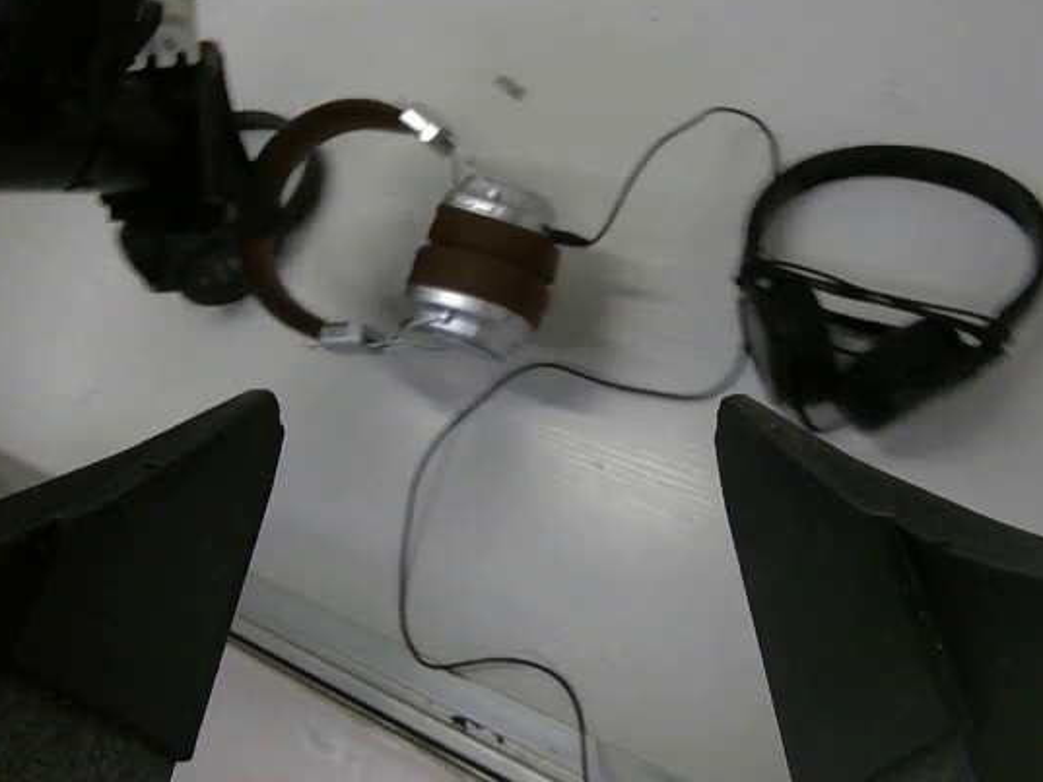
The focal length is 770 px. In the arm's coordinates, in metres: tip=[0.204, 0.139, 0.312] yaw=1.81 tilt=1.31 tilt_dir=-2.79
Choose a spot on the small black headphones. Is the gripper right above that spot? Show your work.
Small black headphones: at (909, 363)
Going straight down, the gripper lands at: (738, 560)
Offset right in the image ≈ 0.095 m
Offset up in the image ≈ 0.076 m
Image right, in the arm's axes = (cos(yaw), sin(yaw)) = (cos(1.81), sin(1.81)) = (-0.237, 0.972)
Image up, in the arm's axes = (-sin(yaw), cos(yaw)) = (-0.972, -0.237)
Move = offset right * image right + offset up * image up = 0.095 * (-0.237, 0.972) + 0.076 * (-0.972, -0.237) = (-0.096, 0.074) m
Goal = tip + move = (0.204, 0.139) + (-0.096, 0.074) = (0.108, 0.213) m
Distance to move = sqrt((-0.096)^2 + 0.074^2) = 0.121 m
Lined up (within 0.02 m)? 0.121 >= 0.02, so no
